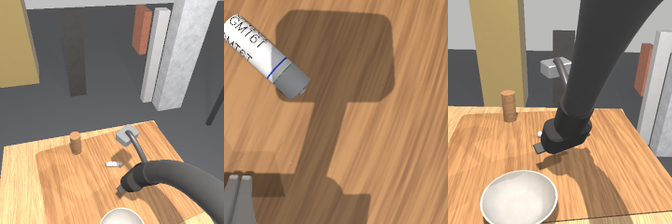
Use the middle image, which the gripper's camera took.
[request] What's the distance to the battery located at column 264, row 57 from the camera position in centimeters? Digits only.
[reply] 15.2
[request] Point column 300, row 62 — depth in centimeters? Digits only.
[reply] 17.1
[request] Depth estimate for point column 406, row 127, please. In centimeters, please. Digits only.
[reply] 18.2
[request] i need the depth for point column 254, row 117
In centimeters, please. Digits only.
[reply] 16.3
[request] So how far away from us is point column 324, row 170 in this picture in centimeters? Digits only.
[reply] 17.0
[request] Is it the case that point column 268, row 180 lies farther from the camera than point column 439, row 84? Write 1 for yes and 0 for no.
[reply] 0
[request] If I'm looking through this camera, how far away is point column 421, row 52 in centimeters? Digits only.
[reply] 18.8
